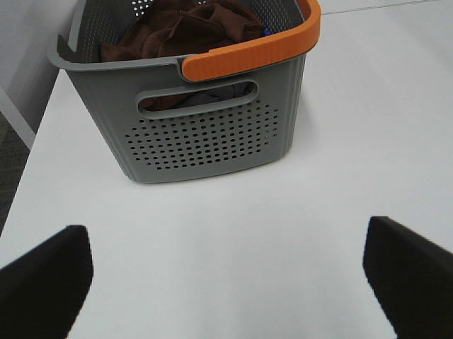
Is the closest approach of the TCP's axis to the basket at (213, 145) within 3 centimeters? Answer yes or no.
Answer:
No.
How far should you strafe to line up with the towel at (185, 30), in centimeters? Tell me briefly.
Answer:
4.7 centimeters to the left.
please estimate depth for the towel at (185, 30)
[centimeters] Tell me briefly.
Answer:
That's 47.5 centimeters.
